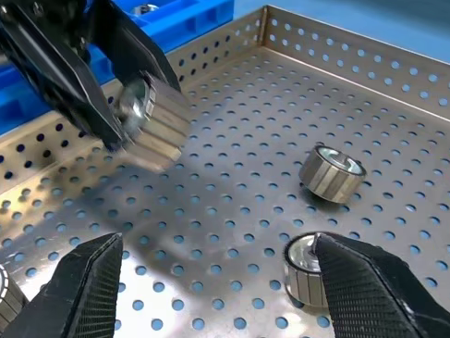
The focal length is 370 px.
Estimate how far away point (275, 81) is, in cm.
33.2
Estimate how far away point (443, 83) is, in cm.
28.1
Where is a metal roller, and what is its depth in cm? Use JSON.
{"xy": [330, 173], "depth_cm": 21.5}
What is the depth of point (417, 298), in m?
0.07
